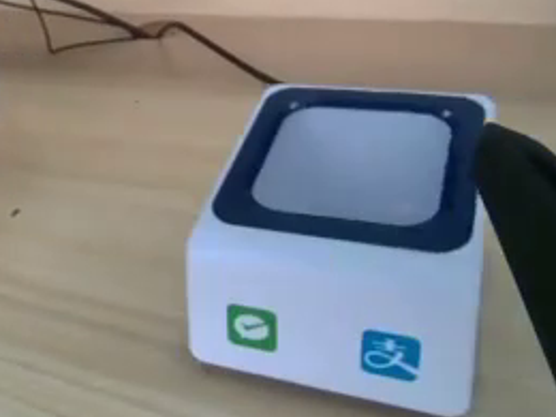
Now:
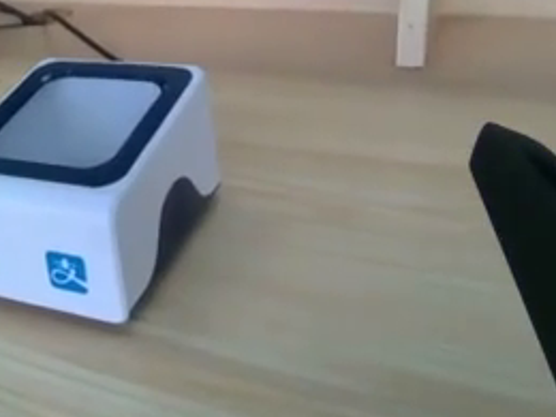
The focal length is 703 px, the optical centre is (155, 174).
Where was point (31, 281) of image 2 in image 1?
[325, 362]
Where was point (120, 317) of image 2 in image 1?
[461, 411]
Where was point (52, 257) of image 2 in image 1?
[371, 337]
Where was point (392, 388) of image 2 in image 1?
out of view
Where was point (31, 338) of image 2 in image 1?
out of view
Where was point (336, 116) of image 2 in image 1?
out of view
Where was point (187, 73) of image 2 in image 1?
[475, 105]
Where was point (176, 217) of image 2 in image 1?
hidden
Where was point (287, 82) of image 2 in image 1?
hidden
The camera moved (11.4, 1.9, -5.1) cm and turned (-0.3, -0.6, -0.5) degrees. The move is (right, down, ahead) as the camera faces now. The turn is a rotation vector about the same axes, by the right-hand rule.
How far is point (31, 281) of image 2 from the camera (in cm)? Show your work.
Same point in image 1: (325, 362)
Lens distortion: small
Without the rotation = (325, 362) rotated by (0.3, 0.6, 0.5) degrees = (331, 360)
Disparity in x = 331 − 31 = 300 px
Pixels from centre = 331 − 155 = 176 px
Depth = (focal length × move right − pixels from centre × move ahead) / disparity = (703 × 11.4 − 176 × (-5.1)) / 300 = (8014.2 − (-897.6)) / 300 = 8911.8 / 300 = 29.7 cm
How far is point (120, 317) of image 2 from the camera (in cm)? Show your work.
Same point in image 1: (461, 411)
Lens distortion: small
Without the rotation = (461, 411) rotated by (0.3, 0.6, 0.5) degrees = (467, 411)
Disparity in x = 467 − 120 = 347 px
Pixels from centre = 467 − 155 = 312 px
Depth = (focal length × move right − pixels from centre × move ahead) / disparity = (703 × 11.4 − 312 × (-5.1)) / 347 = (8014.2 − (-1591.2)) / 347 = 9605.4 / 347 = 27.7 cm
